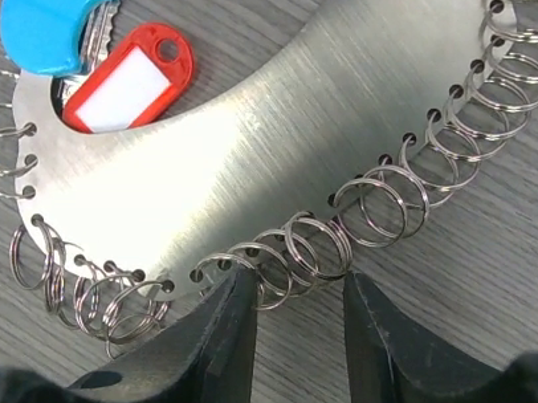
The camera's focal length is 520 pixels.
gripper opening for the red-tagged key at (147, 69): 2.2 cm.
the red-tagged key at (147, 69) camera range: 15.4 cm.
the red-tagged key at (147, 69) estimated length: 4.1 cm.
